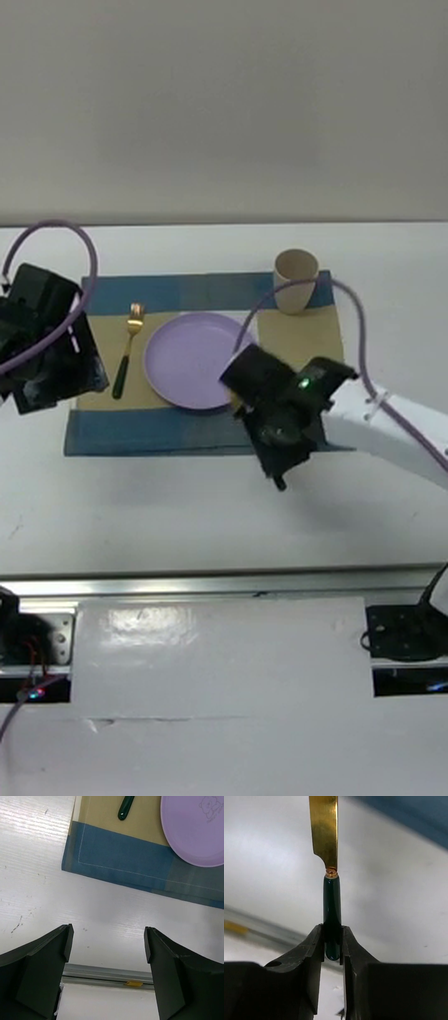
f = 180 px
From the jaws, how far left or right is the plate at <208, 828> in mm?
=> 173 to the right
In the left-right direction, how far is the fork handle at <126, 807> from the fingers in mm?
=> 23 to the right
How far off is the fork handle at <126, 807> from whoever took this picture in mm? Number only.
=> 291
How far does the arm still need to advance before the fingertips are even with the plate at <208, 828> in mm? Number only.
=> 242
